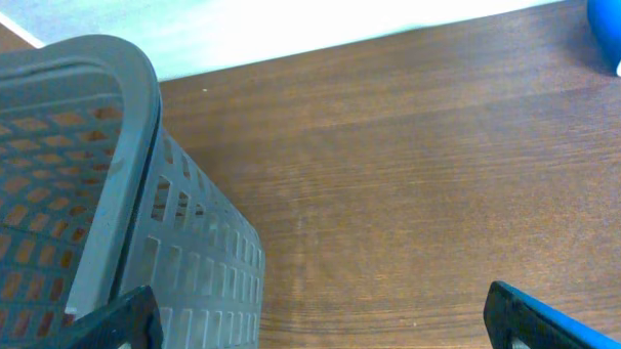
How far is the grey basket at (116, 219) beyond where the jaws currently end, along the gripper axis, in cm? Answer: 5.0 cm
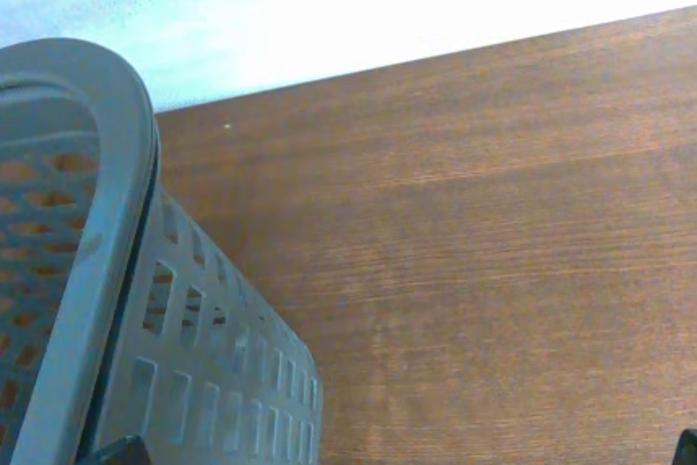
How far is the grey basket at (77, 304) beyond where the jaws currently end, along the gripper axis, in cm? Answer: 5.6 cm
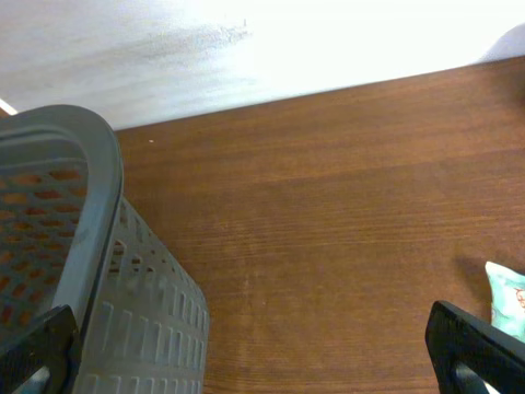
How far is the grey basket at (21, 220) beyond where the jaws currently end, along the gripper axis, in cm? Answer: 21.2 cm
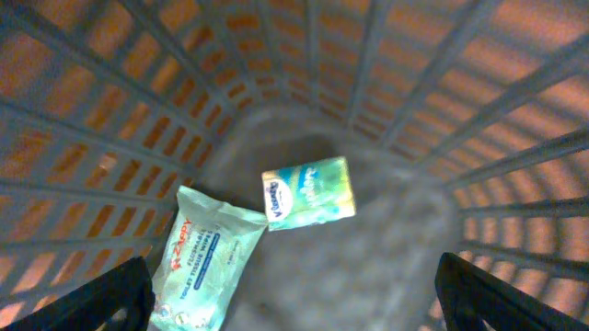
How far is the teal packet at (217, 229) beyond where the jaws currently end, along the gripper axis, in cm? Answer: 13.8 cm
